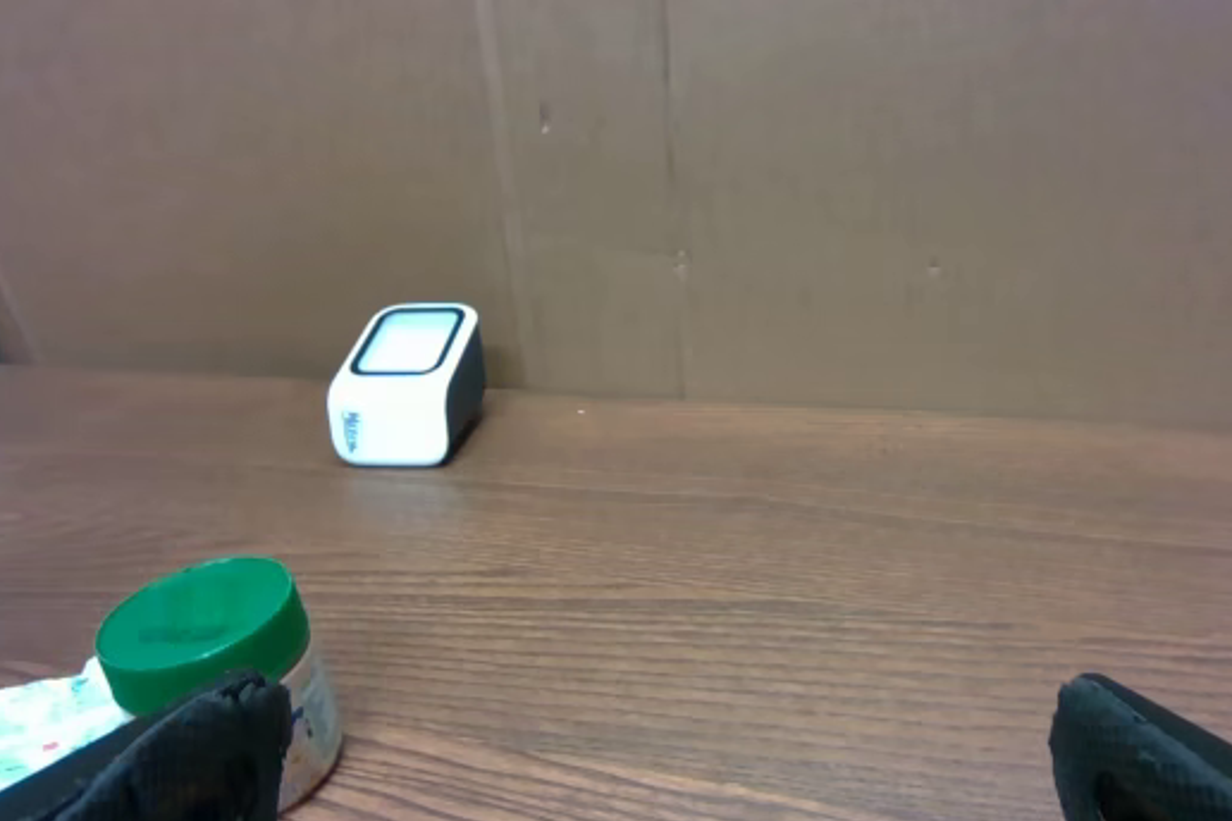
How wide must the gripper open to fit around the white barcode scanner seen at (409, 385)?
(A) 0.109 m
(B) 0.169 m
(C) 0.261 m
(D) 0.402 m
A
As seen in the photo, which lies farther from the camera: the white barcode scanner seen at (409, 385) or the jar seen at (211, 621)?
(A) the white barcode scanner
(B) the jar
A
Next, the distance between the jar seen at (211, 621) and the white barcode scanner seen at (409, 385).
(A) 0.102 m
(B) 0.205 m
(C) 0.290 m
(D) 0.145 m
C
